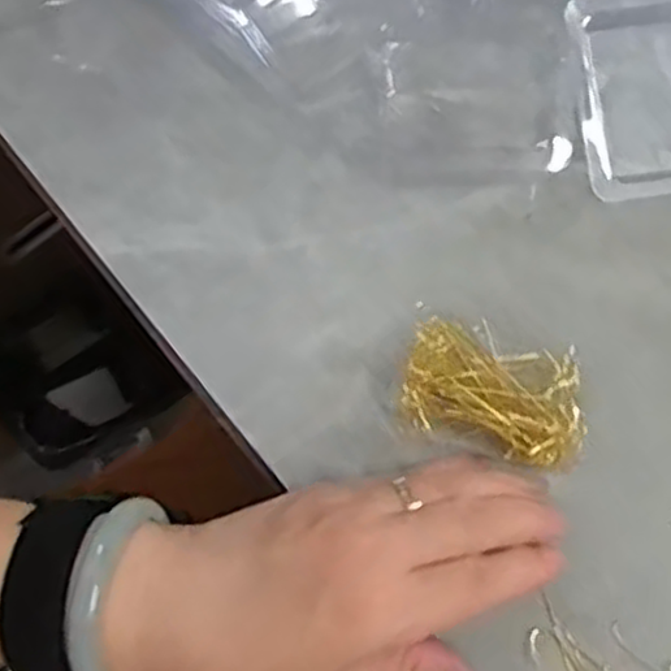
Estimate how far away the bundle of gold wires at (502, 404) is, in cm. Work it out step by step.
Edges: (401, 371), (585, 427)
Actual size ≈ 7.8 cm
Apparent size = √((585 - 401)² + (427 - 371)²) = 192 px
Focal length ≈ 900 px
Distance = focal length · actual size / apparent size = 900 · 7.8 / 192 = 36.6 cm
